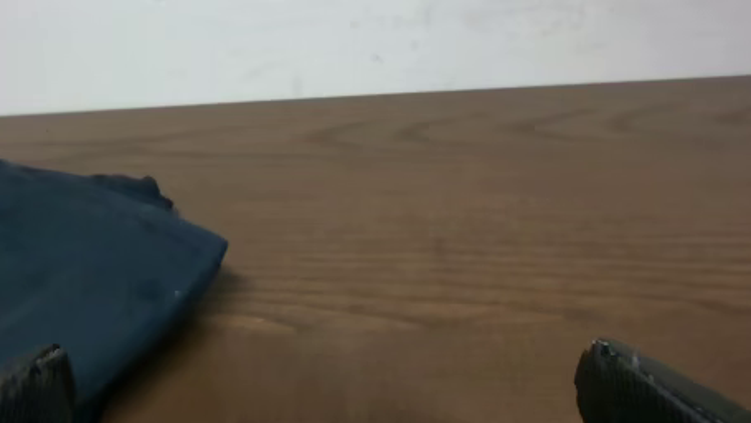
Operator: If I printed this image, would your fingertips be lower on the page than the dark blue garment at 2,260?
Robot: Yes.
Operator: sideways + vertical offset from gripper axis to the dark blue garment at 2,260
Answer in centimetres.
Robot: It's 17.6 centimetres left and 9.4 centimetres down.
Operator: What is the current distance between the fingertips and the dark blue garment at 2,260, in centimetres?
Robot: 26.1 centimetres, roughly.
